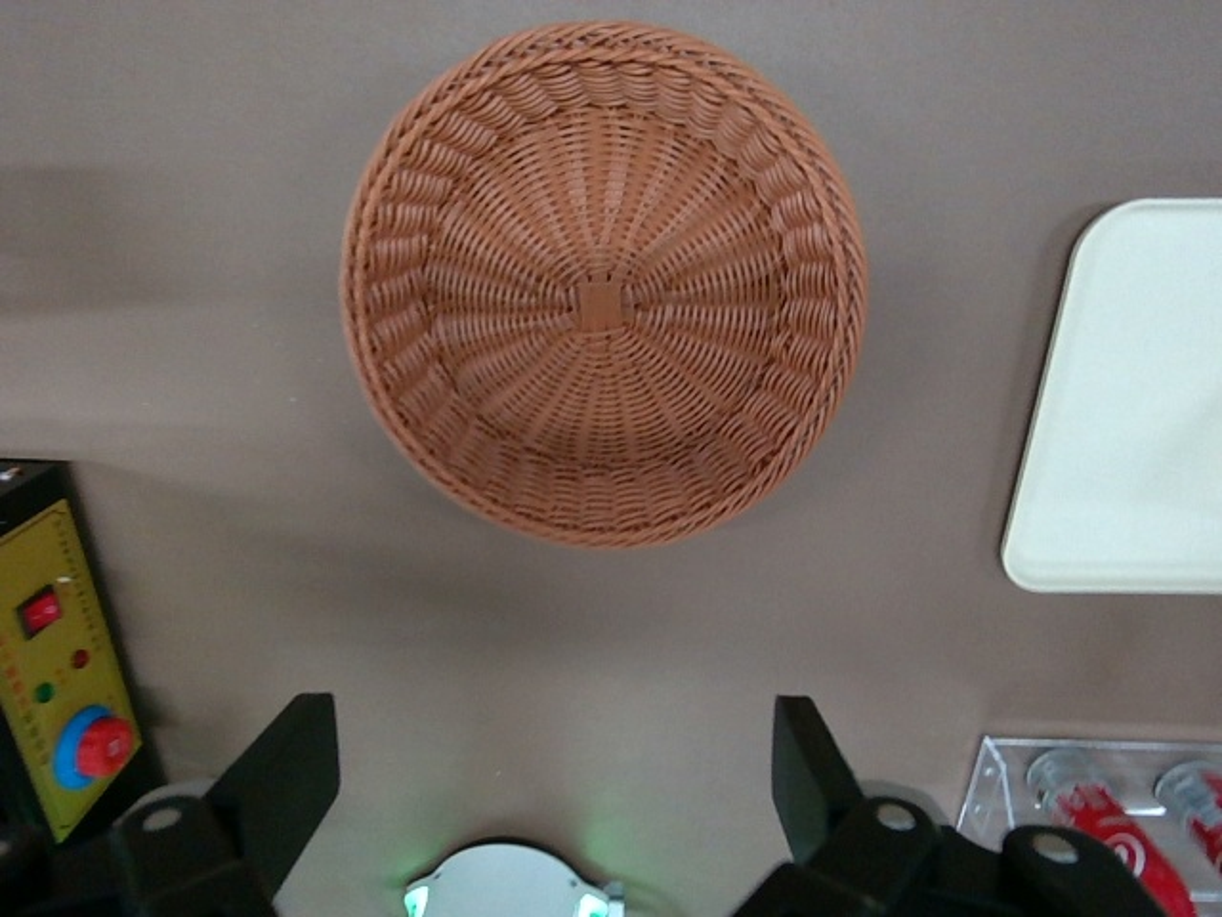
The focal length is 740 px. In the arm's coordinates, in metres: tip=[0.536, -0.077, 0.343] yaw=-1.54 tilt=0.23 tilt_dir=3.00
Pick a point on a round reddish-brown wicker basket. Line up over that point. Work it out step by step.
Round reddish-brown wicker basket: pixel (604, 281)
Going straight down, the gripper lands at: (614, 352)
Gap right in the picture ≈ -0.006 m
Gap up in the picture ≈ 0.044 m
Picture right, in the arm's axes = (cos(yaw), sin(yaw)) = (cos(-1.54), sin(-1.54)) = (0.031, -1.000)
Picture up, in the arm's axes = (-sin(yaw), cos(yaw)) = (1.000, 0.031)
Move = gap right × picture right + gap up × picture up = -0.006 × (0.031, -1.000) + 0.044 × (1.000, 0.031) = (0.044, 0.007) m
New position = tip + move = (0.536, -0.077) + (0.044, 0.007) = (0.580, -0.070) m
Distance to move = √(0.044² + 0.007²) = 0.045 m
Lined up to begin with (within 0.02 m)? 0.045 ≥ 0.02, so no
